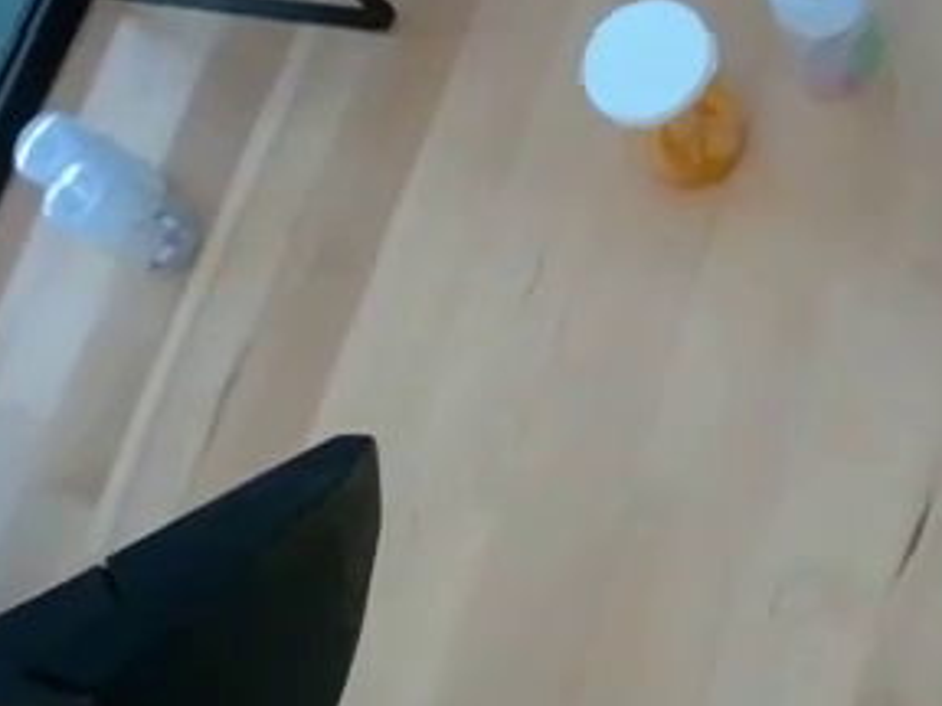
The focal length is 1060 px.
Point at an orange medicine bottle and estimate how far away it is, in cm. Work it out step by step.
Pixel: (645, 73)
Edges: (630, 133), (715, 47)
Size in the image = √((715 - 630)² + (133 - 47)²) = 121 px
Real size ≈ 3.9 cm
Distance from the camera = focal length · real size / size in the image = 1060 · 3.9 / 121 = 34.2 cm
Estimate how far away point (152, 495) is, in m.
0.46
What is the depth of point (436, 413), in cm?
42.0
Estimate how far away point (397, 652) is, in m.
0.40
